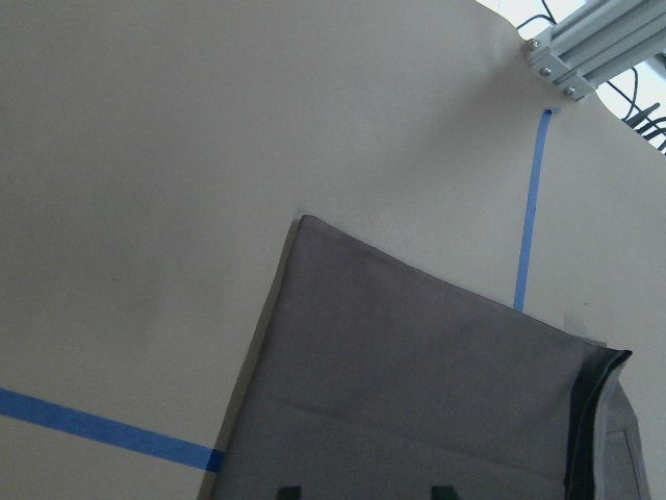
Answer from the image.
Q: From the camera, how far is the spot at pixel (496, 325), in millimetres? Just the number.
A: 347
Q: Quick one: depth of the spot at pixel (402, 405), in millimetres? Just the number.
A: 295
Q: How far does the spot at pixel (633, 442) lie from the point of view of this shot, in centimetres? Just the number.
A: 38.6
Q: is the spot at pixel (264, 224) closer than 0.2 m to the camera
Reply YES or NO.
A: NO
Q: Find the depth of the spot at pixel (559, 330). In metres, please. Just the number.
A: 0.376
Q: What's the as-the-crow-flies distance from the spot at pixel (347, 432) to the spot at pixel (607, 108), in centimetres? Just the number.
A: 41.7
